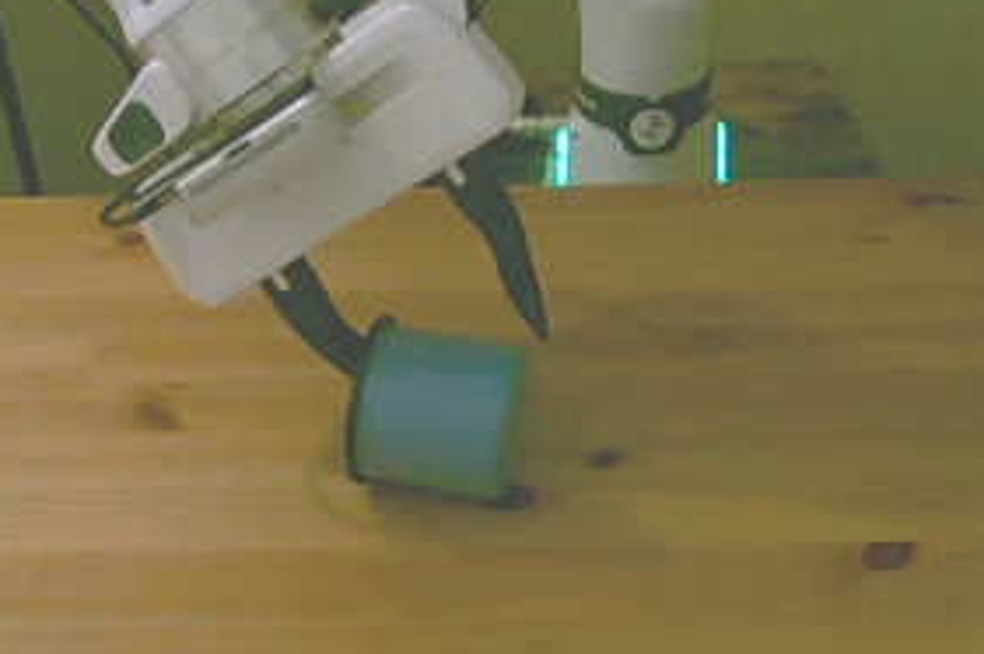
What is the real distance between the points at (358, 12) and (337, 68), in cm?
2.8
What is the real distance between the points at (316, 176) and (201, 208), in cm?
6.5
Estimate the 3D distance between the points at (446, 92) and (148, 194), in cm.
15.8
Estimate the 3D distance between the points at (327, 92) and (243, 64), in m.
0.044
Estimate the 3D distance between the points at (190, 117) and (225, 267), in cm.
8.6
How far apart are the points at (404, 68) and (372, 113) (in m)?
0.026
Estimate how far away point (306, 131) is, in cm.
64.8
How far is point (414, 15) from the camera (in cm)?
61.2
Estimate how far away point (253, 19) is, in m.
0.611
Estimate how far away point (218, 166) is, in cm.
66.4
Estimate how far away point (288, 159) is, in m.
0.653
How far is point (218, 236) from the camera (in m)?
0.676
